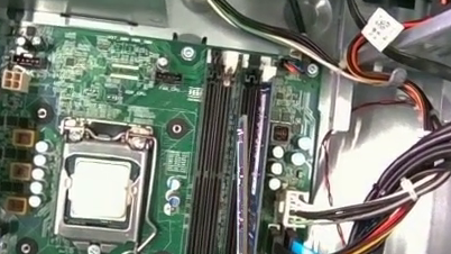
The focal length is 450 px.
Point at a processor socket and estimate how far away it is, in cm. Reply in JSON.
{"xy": [108, 159], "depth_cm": 24.4}
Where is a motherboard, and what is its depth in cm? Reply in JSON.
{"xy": [57, 216], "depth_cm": 24.1}
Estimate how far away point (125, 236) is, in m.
0.244
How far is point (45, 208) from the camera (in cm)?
24.5
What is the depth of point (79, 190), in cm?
24.2
